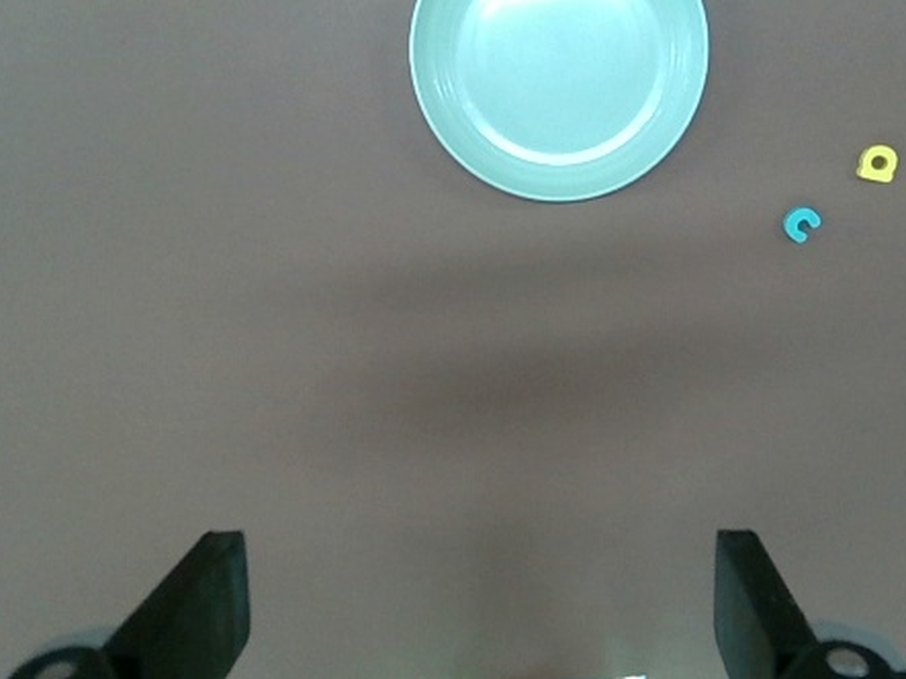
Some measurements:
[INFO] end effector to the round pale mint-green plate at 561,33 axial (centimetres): 39
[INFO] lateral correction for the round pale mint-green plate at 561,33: right
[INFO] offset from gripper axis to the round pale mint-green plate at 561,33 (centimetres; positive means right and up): 3, 17
